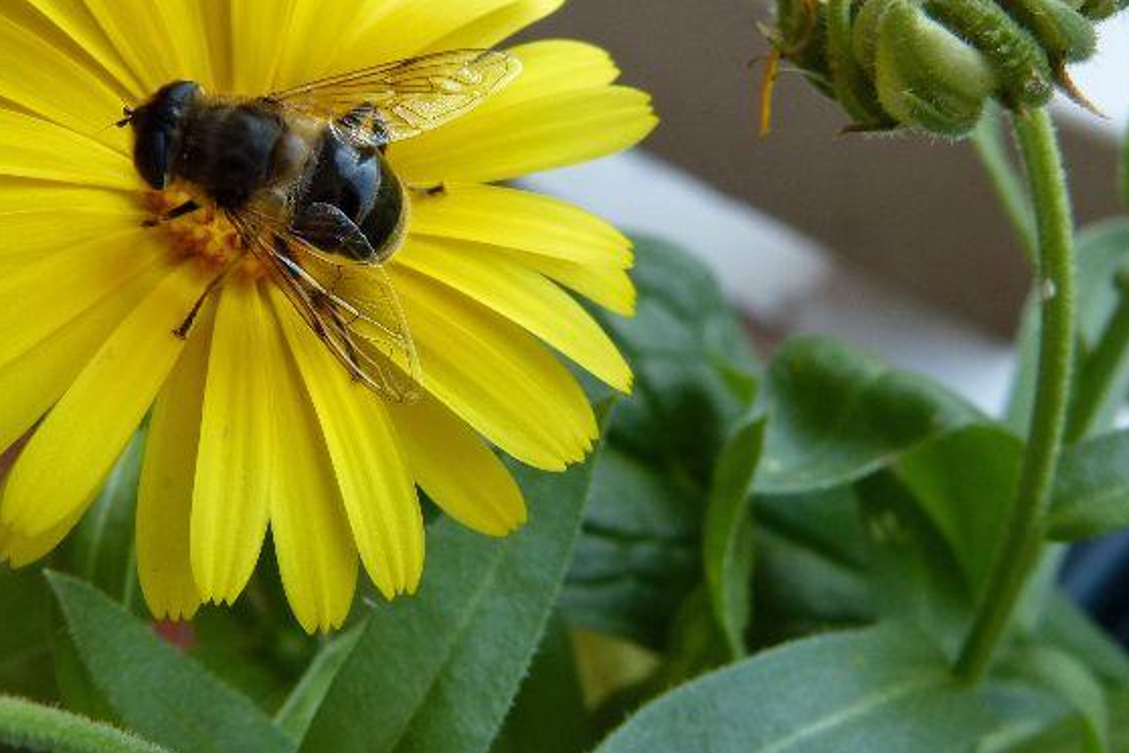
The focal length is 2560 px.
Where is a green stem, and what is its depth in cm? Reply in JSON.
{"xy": [1045, 395], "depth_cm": 14.5}
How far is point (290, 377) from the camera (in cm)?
13.8
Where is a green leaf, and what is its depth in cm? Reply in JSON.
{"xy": [438, 677], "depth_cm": 14.4}
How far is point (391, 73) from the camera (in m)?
0.143
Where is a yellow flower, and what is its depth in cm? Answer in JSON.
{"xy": [128, 284], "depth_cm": 13.9}
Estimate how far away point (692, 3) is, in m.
0.204
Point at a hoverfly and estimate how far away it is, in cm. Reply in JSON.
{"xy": [316, 187], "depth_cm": 14.4}
